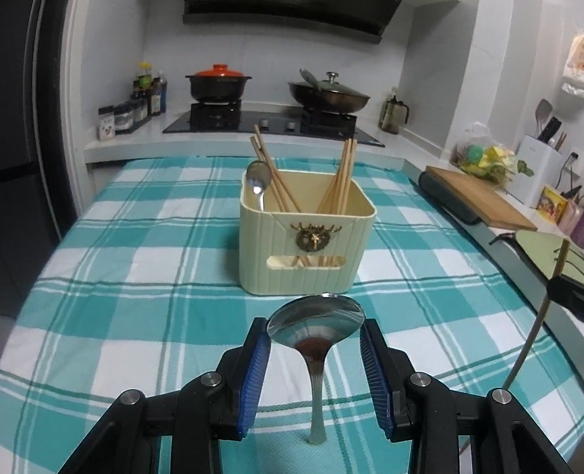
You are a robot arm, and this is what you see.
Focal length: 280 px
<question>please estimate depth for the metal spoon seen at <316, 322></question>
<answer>Approximately 4.2 inches.</answer>
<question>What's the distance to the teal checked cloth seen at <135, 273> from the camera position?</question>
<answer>Approximately 14.1 inches.</answer>
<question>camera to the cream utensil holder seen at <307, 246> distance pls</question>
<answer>Approximately 12.5 inches.</answer>
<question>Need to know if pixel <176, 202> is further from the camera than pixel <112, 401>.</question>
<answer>Yes.</answer>
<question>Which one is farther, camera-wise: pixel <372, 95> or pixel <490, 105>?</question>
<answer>Pixel <372, 95>.</answer>
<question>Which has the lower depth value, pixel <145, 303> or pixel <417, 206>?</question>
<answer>Pixel <145, 303>.</answer>
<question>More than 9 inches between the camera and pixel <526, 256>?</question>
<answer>Yes.</answer>
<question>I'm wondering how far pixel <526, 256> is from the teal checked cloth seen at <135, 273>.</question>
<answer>Approximately 26.9 inches.</answer>
